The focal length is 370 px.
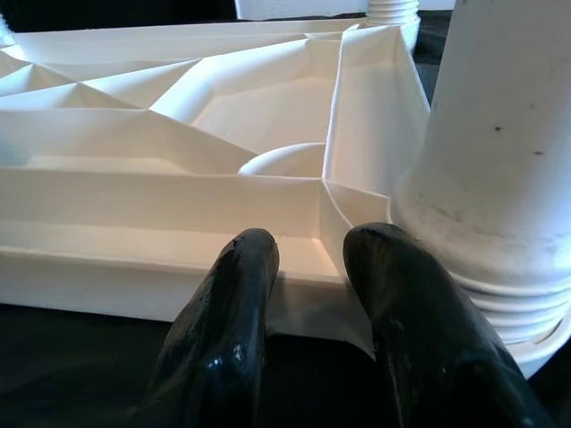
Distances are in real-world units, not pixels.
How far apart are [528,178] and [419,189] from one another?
0.083 feet

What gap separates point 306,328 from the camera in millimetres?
108

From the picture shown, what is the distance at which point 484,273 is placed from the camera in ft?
0.254

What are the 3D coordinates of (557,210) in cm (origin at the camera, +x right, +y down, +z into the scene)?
(5.3, -0.1, 7.1)

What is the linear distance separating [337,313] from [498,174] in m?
0.055

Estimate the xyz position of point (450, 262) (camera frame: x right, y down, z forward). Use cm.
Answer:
(3.6, 1.1, 8.0)

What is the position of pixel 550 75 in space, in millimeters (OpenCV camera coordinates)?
(45, -23, 61)

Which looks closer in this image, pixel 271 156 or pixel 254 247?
pixel 254 247

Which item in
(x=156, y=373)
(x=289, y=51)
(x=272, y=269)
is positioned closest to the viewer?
(x=156, y=373)

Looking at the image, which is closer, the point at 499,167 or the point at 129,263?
the point at 499,167

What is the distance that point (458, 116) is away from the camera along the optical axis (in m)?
0.075

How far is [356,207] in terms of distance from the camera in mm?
123

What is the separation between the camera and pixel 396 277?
7.3 cm

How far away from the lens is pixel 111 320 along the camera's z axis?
125mm

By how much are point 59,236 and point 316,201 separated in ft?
0.361

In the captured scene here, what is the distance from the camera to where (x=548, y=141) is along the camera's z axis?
65 mm

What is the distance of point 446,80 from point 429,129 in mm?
14

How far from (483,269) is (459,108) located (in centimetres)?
3.4

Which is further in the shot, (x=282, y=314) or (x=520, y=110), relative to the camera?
(x=282, y=314)

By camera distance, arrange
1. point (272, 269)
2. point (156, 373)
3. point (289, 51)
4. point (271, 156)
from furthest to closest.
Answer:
point (289, 51)
point (271, 156)
point (272, 269)
point (156, 373)

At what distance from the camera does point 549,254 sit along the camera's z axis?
7.5 centimetres

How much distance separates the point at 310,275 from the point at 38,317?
9.8cm

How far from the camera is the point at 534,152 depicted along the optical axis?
0.219 ft
